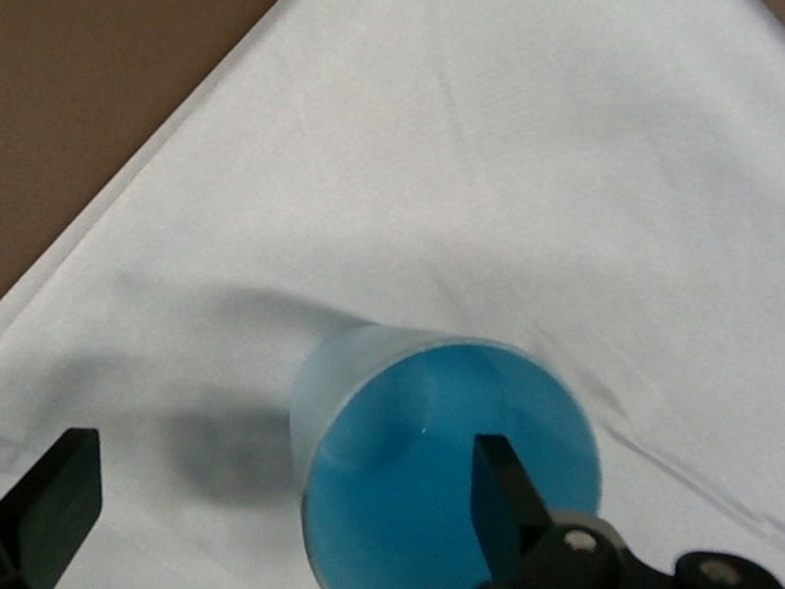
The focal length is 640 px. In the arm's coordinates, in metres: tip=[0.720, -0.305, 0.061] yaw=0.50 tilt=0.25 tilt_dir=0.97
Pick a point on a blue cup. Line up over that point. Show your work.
Blue cup: pixel (393, 403)
Going straight down, the gripper lands at: (261, 404)
Gap right in the image ≈ 0.049 m
Gap up in the image ≈ -0.003 m
Image right, in the arm's axes = (cos(yaw), sin(yaw)) = (cos(0.50), sin(0.50)) = (0.878, 0.479)
Image up, in the arm's axes = (-sin(yaw), cos(yaw)) = (-0.479, 0.878)
Move = gap right · image right + gap up · image up = 0.049 · (0.878, 0.479) + (-0.003) · (-0.479, 0.878) = (0.044, 0.021) m
Goal = tip + move = (0.720, -0.305) + (0.044, 0.021) = (0.764, -0.284) m
Distance to move = √(0.044² + 0.021²) = 0.049 m
Already lined up (within 0.02 m)? 0.049 ≥ 0.02, so no
